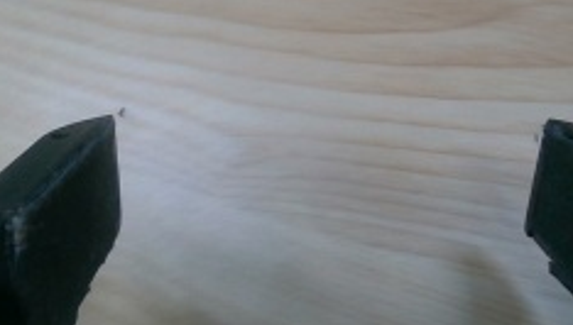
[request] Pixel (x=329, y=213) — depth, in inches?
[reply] It's about 5.0 in away.
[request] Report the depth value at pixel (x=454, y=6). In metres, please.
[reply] About 0.159 m.
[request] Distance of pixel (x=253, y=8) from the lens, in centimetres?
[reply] That's 16.4 cm.
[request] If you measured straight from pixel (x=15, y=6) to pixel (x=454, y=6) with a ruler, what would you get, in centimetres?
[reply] Around 14.2 cm.
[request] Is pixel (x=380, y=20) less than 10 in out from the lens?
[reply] Yes.
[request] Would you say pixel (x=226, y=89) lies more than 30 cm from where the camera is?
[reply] No.
